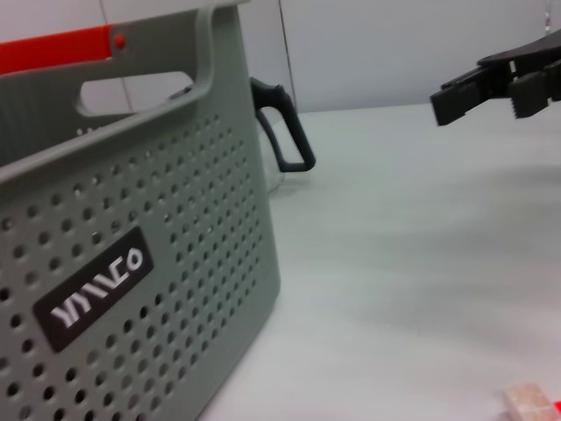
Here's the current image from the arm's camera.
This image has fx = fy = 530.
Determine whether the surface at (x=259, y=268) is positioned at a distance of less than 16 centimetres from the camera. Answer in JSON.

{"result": false}

